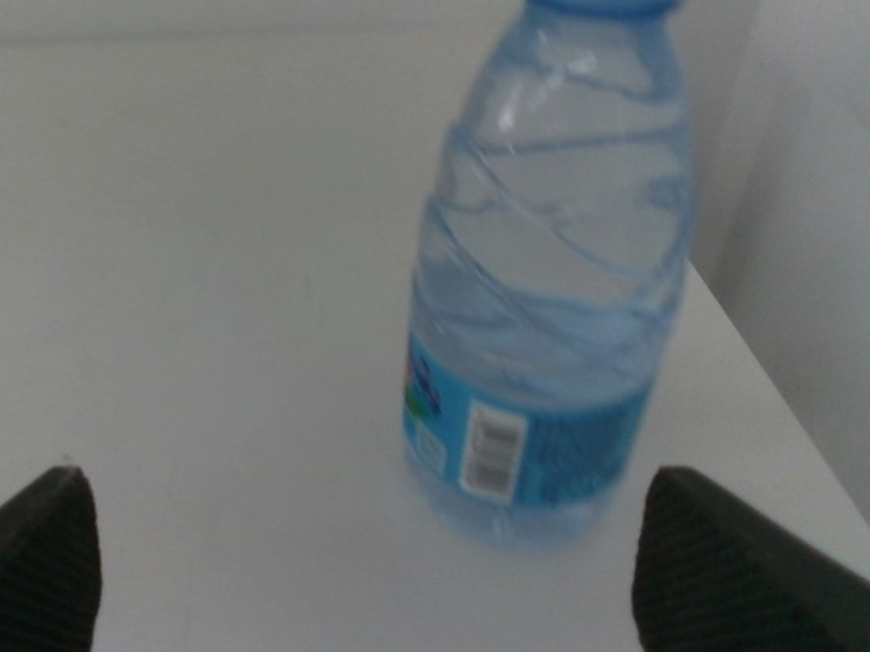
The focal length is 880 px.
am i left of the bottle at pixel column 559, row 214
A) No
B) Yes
B
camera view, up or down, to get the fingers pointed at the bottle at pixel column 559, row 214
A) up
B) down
A
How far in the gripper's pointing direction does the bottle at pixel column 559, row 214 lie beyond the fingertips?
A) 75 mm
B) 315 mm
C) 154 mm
A
